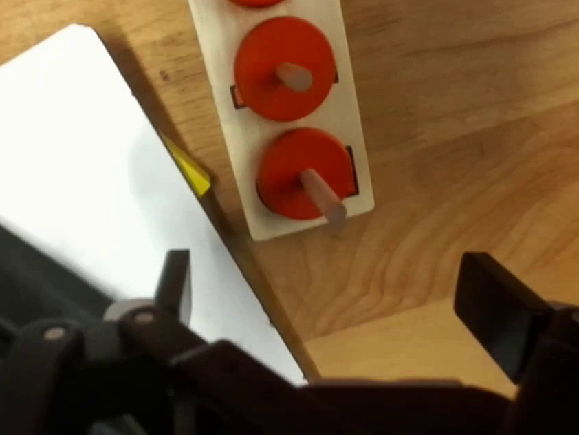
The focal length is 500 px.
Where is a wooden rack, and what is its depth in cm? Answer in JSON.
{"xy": [268, 227], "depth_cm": 21.1}
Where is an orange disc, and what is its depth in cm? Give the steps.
Pixel: (286, 176)
Edges: (257, 183), (352, 165)
Size in the image = sqrt((352 - 257)**2 + (183 - 165)**2) = 97 px
Real size ~ 3.9 cm
Distance = focal length * real size / size in the image = 500 * 3.9 / 97 = 20.1 cm
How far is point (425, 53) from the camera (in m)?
0.205
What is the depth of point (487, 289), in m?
0.142
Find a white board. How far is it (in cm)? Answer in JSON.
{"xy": [78, 179], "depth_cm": 18.7}
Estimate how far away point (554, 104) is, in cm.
21.6
